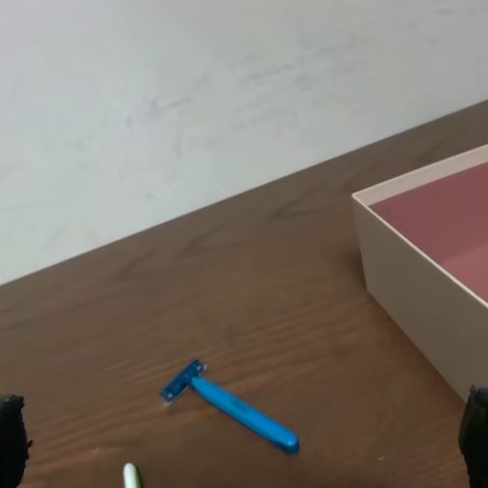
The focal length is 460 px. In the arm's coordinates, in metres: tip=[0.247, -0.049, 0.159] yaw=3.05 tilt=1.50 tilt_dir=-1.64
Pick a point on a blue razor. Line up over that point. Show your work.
Blue razor: pixel (231, 405)
Going straight down, the gripper lands: below the picture
Gap right in the picture ≈ -0.043 m
Gap up in the picture ≈ 0.149 m
Picture right, in the arm's axes = (cos(yaw), sin(yaw)) = (cos(3.05), sin(3.05)) = (-0.996, 0.091)
Picture up, in the arm's axes = (-sin(yaw), cos(yaw)) = (-0.091, -0.996)
Move = gap right × picture right + gap up × picture up = -0.043 × (-0.996, 0.091) + 0.149 × (-0.091, -0.996) = (0.029, -0.152) m
Target = tip + move = (0.247, -0.049) + (0.029, -0.152) = (0.276, -0.201) m
Distance to move = √(0.029² + (-0.152)²) = 0.155 m
Lined up to begin with (within 0.02 m)? 0.155 ≥ 0.02, so no
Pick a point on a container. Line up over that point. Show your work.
Container: pixel (456, 304)
Going straight down, the gripper lands: below the picture
Gap right in the picture ≈ 0.098 m
Gap up in the picture ≈ 0.132 m
Picture right, in the arm's axes = (cos(yaw), sin(yaw)) = (cos(3.05), sin(3.05)) = (-0.996, 0.091)
Picture up, in the arm's axes = (-sin(yaw), cos(yaw)) = (-0.091, -0.996)
Move = gap right × picture right + gap up × picture up = 0.098 × (-0.996, 0.091) + 0.132 × (-0.091, -0.996) = (-0.110, -0.123) m
Target = tip + move = (0.247, -0.049) + (-0.110, -0.123) = (0.137, -0.172) m
Distance to move = √((-0.110)² + (-0.123)²) = 0.165 m
Lined up to begin with (within 0.02 m)? 0.165 ≥ 0.02, so no
